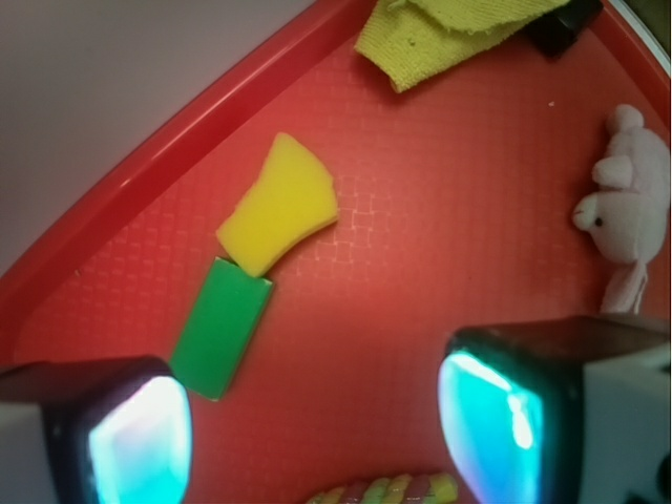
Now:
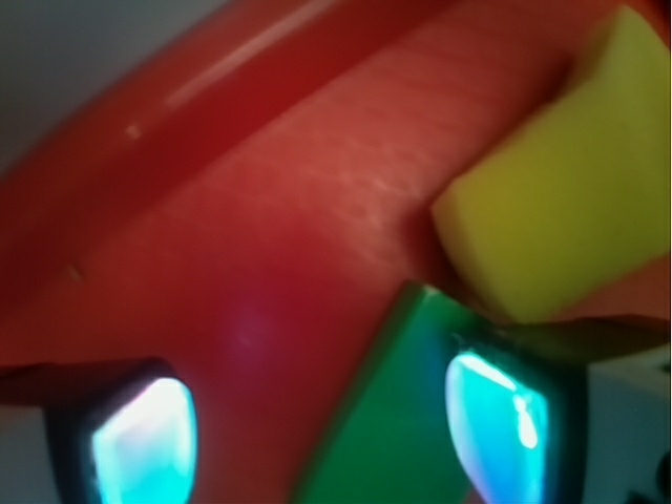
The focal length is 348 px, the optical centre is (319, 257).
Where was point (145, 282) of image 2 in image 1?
[108, 274]
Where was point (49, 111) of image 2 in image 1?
[60, 201]
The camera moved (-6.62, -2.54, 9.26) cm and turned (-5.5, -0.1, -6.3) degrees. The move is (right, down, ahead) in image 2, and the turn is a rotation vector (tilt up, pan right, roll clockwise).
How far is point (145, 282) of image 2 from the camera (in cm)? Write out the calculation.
In image 1: (108, 274)
Lens distortion: small
Corrected for the turn = (108, 274) rotated by (5.5, 0.1, 6.3) degrees = (109, 217)
Shift in y = 217 - 282 = -65 px
Pixels from centre = 217 - 257 = -40 px
Depth = (focal length × move down - pixels from centre × move ahead) / shift = (348 × (-2.54) - (-40) × 9.26) / (-65) = (-883.92 - (-370.4)) / (-65) = -513.52 / (-65) = 7.9 cm
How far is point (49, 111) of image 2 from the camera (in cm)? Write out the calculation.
In image 1: (60, 201)
Lens distortion: too large to triangulate
Depth ≈ 7.7 cm
